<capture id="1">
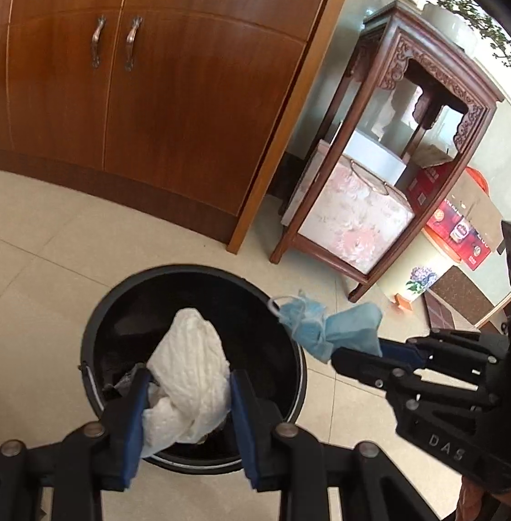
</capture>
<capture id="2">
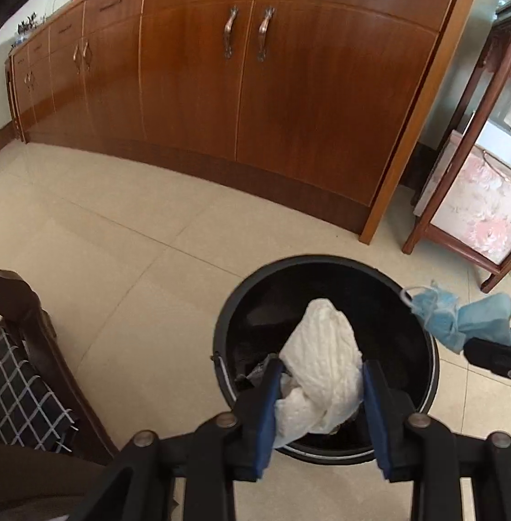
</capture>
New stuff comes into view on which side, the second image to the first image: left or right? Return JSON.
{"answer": "right"}
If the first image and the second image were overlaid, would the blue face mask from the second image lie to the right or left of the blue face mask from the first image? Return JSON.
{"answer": "right"}
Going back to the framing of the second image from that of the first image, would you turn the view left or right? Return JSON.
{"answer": "left"}
